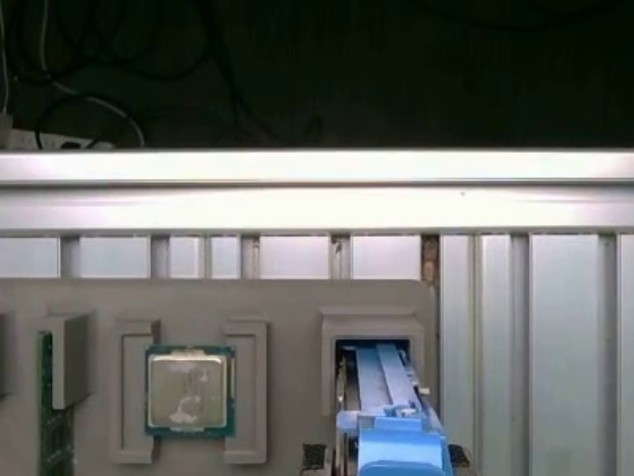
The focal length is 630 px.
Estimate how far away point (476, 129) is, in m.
1.111
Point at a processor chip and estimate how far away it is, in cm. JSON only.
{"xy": [190, 400], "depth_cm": 25.5}
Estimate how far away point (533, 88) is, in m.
1.114
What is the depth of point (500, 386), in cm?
27.9
